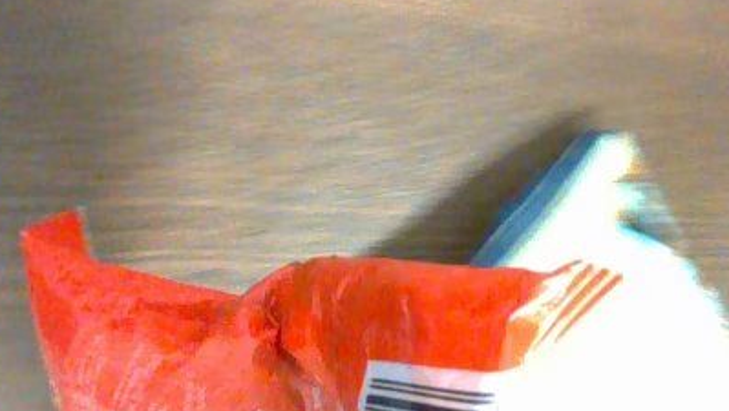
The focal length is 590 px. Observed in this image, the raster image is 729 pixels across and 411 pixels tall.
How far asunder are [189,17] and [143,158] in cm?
4.7

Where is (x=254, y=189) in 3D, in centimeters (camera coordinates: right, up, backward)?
(-3.7, 0.5, -20.9)

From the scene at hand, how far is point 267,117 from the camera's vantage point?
0.682ft

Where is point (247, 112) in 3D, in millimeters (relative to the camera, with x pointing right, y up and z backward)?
(-39, 31, -206)

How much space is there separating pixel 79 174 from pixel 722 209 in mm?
275

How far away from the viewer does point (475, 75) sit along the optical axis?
9.05 inches

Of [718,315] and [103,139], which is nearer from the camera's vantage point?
[103,139]

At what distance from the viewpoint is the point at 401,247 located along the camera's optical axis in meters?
0.226

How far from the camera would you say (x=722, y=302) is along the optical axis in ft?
0.918

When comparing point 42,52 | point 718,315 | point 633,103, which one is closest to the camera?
point 42,52

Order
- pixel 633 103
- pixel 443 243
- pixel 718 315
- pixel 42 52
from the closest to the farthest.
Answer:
pixel 42 52 < pixel 443 243 < pixel 633 103 < pixel 718 315

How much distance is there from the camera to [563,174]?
22.9 centimetres

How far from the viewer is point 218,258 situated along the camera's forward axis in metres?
0.207

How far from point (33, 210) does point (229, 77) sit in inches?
2.89

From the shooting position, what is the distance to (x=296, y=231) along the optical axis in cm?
21.4

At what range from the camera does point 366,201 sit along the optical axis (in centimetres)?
22.1

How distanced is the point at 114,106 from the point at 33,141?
25 mm

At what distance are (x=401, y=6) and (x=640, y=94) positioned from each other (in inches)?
4.53

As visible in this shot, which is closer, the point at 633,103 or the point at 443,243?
the point at 443,243

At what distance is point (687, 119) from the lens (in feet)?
0.863

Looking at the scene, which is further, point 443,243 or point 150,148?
point 443,243

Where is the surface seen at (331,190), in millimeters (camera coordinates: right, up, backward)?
(-11, 5, -217)

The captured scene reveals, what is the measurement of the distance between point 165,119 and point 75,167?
0.031 metres
